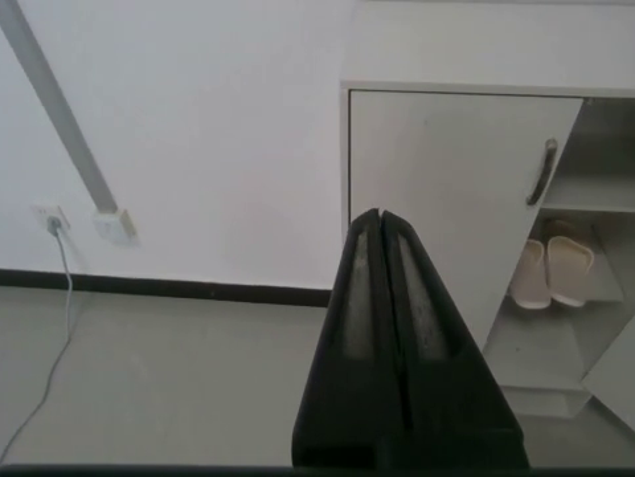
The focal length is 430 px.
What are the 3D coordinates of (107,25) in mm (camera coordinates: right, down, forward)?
(-347, -352, 745)

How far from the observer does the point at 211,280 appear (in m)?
1.179

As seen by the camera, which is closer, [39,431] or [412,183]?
[412,183]

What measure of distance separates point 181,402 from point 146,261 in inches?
14.53

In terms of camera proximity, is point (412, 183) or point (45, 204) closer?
point (412, 183)

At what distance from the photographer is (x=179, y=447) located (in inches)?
37.88

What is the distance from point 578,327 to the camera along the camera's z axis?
2.949ft

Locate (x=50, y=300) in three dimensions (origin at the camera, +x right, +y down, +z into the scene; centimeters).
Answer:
(-74.7, 17.4, 126.2)

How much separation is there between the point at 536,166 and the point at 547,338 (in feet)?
1.915

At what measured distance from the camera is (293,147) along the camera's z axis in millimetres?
855

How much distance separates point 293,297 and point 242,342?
0.174 meters

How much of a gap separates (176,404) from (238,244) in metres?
0.401

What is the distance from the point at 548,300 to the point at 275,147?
1.893 ft

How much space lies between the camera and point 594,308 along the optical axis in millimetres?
840

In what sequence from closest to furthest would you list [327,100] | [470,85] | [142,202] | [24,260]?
[470,85] → [327,100] → [142,202] → [24,260]

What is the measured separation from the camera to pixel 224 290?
3.900ft

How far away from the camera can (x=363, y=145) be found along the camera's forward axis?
50.4 centimetres

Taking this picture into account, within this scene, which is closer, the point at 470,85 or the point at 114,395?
the point at 470,85

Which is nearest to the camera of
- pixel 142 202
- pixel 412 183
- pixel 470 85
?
pixel 470 85

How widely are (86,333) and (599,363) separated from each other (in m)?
1.212

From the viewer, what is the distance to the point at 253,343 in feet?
3.700

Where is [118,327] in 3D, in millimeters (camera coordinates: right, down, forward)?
(-528, 238, 1186)

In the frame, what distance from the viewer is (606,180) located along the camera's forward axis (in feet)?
2.136
